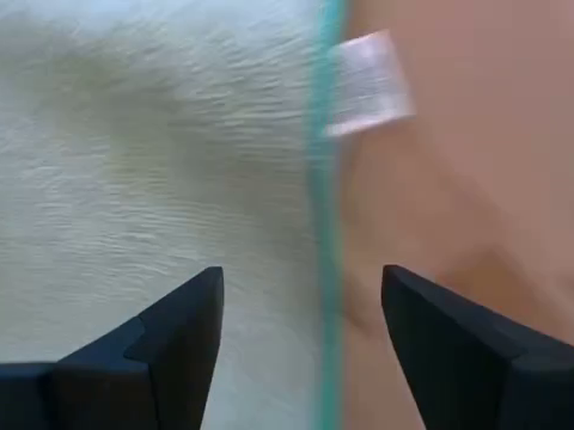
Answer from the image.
In camera coordinates, pixel (382, 184) has a depth of 4.9 inches.
From pixel (382, 184) to pixel (431, 403) it is 2.6 inches.
The distance separating pixel (243, 61) and pixel (428, 142) is roughly 2.6 inches.
Along the camera's viewing axis, pixel (176, 194) is 5.8 inches out.
Along the camera's viewing axis, pixel (431, 403) is 3.2 inches out.
